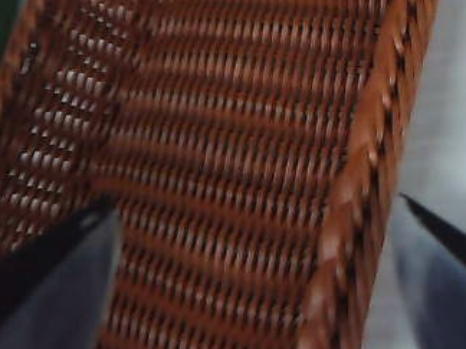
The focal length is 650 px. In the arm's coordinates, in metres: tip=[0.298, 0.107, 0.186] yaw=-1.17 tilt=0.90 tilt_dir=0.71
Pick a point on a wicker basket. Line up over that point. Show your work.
Wicker basket: pixel (210, 71)
Where the gripper would land: (399, 338)
Gap right in the image ≈ -0.078 m
Gap up in the image ≈ 0.124 m
Image right, in the arm's axes = (cos(yaw), sin(yaw)) = (cos(-1.17), sin(-1.17)) = (0.390, -0.921)
Image up, in the arm's axes = (-sin(yaw), cos(yaw)) = (0.921, 0.390)
Move = gap right × image right + gap up × image up = -0.078 × (0.390, -0.921) + 0.124 × (0.921, 0.390) = (0.084, 0.120) m
Target = tip + move = (0.298, 0.107) + (0.084, 0.120) = (0.382, 0.227) m
Length of the move = √(0.084² + 0.120²) = 0.146 m
Lined up already (within 0.02 m)? 0.146 ≥ 0.02, so no
